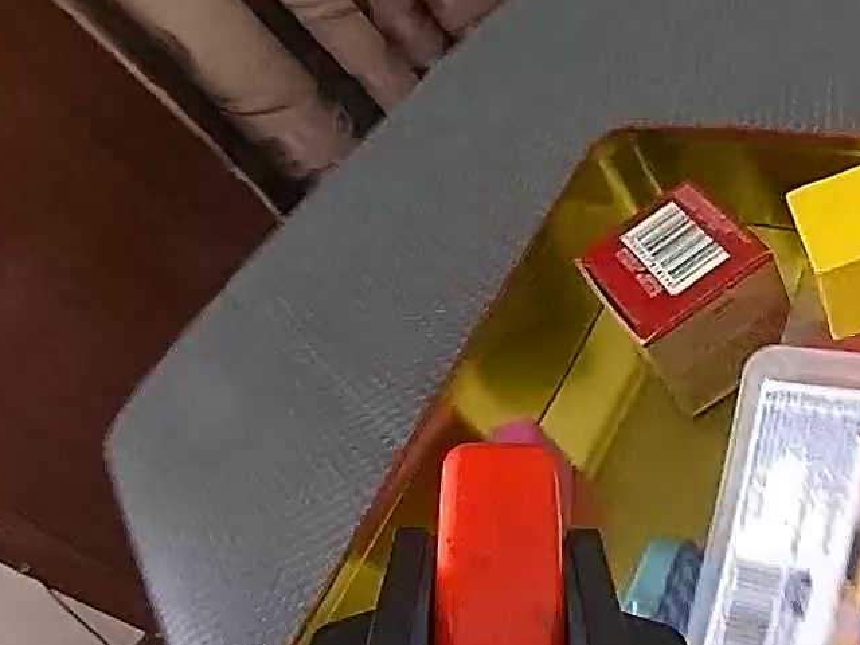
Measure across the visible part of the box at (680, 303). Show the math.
Physical size ≈ 4.4 cm
Edge pixels: (633, 339), (762, 243)
Size in the image = √((762 - 633)² + (339 - 243)²) = 161 px
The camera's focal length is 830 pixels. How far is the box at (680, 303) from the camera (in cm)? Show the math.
Distance from the camera = focal length · physical size / size in the image = 830 · 4.4 / 161 = 22.7 cm
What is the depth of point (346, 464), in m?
0.314
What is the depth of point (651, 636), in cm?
8.9
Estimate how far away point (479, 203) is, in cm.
36.5
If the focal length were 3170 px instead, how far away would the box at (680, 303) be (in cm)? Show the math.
Distance from the camera = focal length · physical size / size in the image = 3170 · 4.4 / 161 = 86.6 cm
